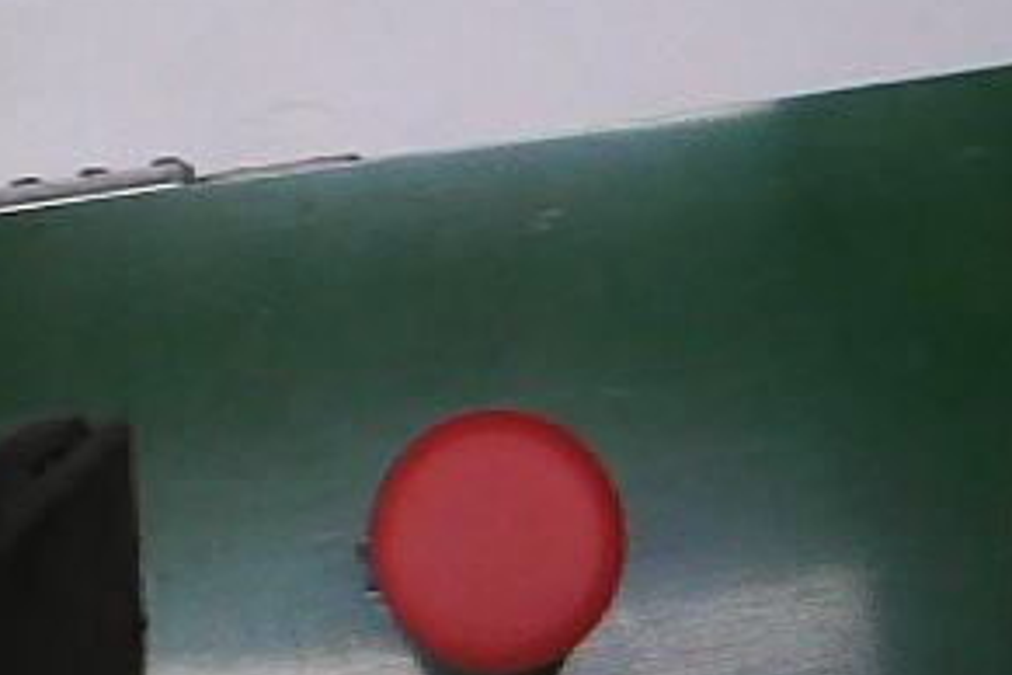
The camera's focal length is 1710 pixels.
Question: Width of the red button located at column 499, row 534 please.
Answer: 40mm.

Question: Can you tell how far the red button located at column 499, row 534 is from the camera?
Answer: 265mm.

